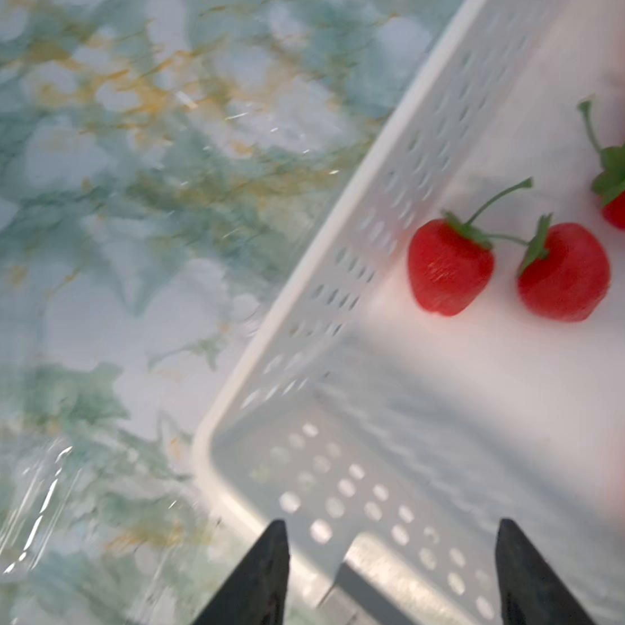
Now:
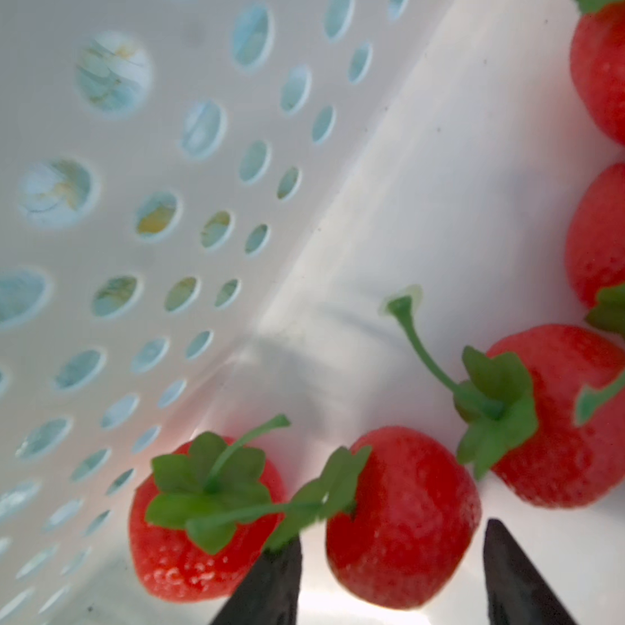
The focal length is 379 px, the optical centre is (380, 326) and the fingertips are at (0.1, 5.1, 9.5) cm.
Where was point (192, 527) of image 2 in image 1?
[468, 231]
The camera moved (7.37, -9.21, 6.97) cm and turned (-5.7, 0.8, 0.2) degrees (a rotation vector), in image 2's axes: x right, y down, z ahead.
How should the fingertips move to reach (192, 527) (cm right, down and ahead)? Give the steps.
Match in image 1: (468, 231)
Lens distortion: small
Corrected for the turn = (468, 231) rotated by (5.7, -0.8, -0.2) degrees = (465, 190)
Shift in y = 190 − 527 = -337 px
Pixels from centre = 190 − 326 = -136 px
Depth = (focal length × move down − pixels from centre × move ahead) ÷ shift = (379 × (-9.21) − (-136) × 6.97) ÷ (-337) = (-3490.59 − (-947.92)) ÷ (-337) = -2542.67 ÷ (-337) = 7.5 cm
Right of the camera ≈ -3.8 cm
Down from the camera ≈ 3.8 cm
From the fingertips = (right, down, depth) − fingertips = (-3.8, 3.8, 7.5) − (0.1, 5.1, 9.5) = (-3.9, -1.3, -2.0) cm
Would closing now pinch that exact spot? no
